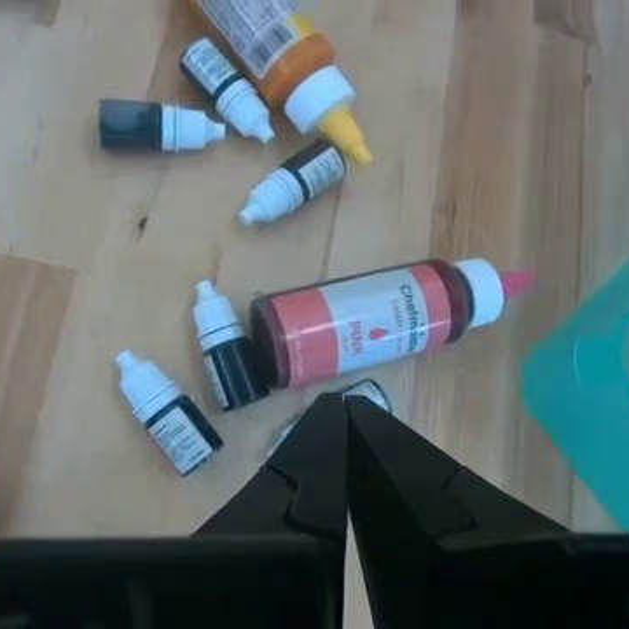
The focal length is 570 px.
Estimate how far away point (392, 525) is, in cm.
7.2
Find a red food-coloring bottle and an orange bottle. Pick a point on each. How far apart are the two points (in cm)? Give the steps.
Red food-coloring bottle: pixel (339, 325), depth ≈ 19.9 cm
Orange bottle: pixel (283, 53), depth ≈ 22.3 cm
Gap across the image ≈ 10.9 cm
Depth gap = 22.3 - 19.9 = 2.4 cm
Straight-line distance = √(gap across the image² + depth gap²) = √(10.9² + 2.4²) = 11.2 cm
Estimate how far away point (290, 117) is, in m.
0.234
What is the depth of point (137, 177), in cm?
22.9
